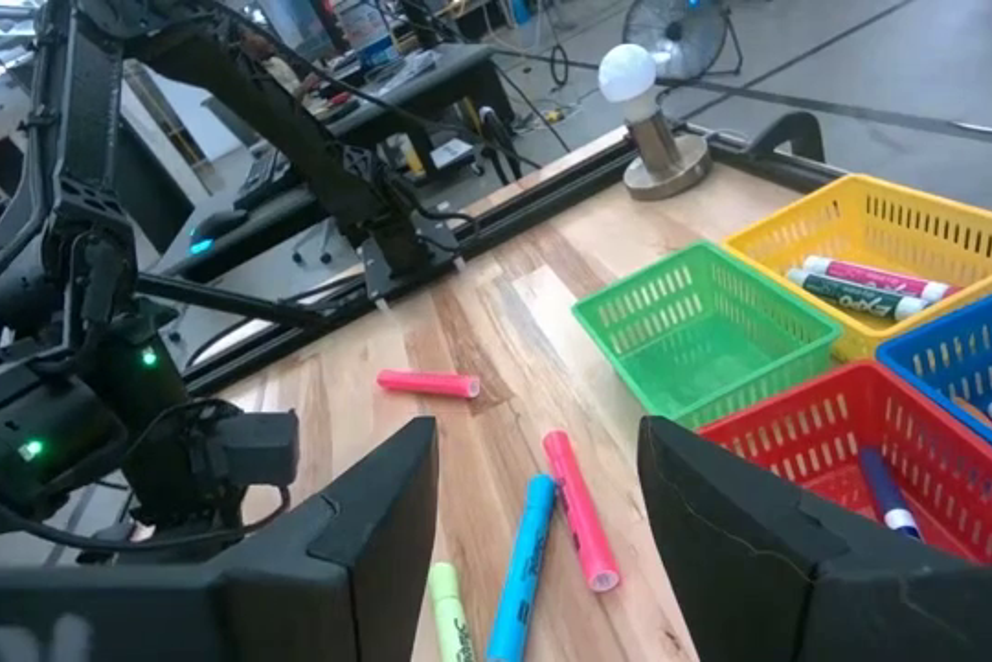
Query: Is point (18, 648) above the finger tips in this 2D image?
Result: No.
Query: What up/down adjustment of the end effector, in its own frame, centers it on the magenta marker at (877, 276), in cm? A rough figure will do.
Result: 5 cm down.
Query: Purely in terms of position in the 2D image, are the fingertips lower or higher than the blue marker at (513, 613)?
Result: Higher.
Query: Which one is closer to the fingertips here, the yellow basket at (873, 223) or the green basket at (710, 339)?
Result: The green basket.
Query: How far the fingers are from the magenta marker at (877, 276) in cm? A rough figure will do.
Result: Approx. 38 cm.
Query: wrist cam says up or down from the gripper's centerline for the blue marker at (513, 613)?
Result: Down.
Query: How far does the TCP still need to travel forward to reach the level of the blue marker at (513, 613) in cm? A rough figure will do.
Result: Approx. 15 cm.
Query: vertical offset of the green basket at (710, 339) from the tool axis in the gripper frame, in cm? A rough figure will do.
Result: 10 cm down.
